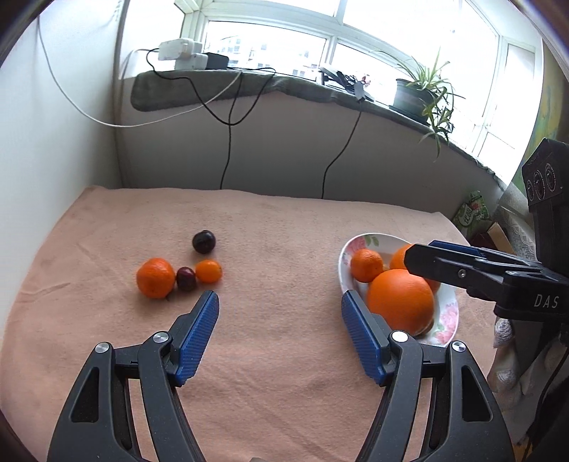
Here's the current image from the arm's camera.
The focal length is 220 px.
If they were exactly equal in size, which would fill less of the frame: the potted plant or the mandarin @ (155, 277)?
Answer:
the potted plant
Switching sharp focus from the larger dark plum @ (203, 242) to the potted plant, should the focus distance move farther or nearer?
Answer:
farther
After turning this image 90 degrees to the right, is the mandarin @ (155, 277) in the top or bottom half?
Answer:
top
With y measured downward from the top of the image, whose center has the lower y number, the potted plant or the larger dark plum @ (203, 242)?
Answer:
the potted plant
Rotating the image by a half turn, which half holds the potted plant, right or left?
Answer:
left
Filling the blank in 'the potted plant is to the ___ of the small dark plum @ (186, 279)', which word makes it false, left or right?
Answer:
left
